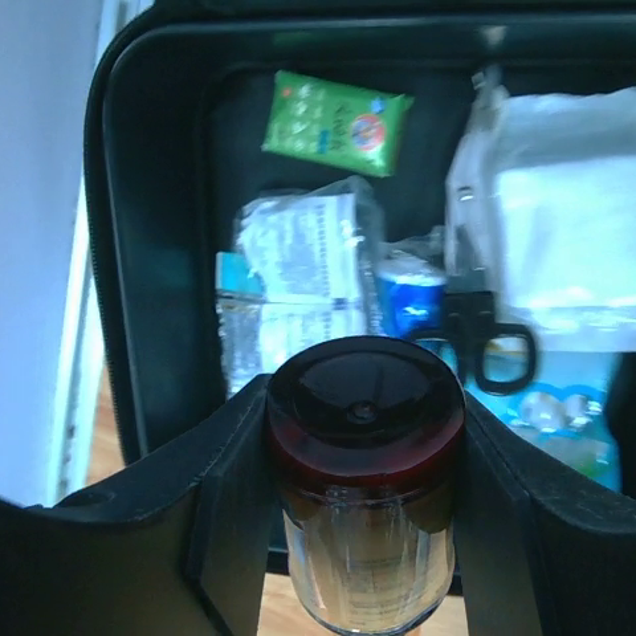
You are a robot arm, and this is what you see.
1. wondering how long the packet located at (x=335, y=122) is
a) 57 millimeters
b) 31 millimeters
a
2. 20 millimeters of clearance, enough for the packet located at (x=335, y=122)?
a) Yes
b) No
b
